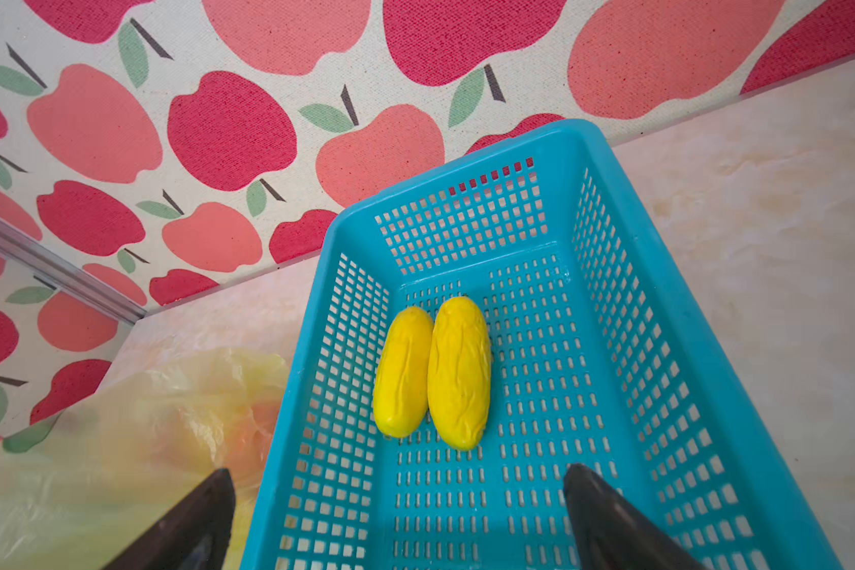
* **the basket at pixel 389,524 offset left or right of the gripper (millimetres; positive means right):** -7
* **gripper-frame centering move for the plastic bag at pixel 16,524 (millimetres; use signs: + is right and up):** (-228, -118)
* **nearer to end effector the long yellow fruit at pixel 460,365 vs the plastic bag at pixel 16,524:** long yellow fruit
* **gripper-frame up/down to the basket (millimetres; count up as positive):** -193
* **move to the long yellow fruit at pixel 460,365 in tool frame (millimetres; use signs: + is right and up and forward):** (51, -84, 163)
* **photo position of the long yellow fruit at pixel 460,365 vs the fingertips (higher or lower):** higher
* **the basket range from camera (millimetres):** 278
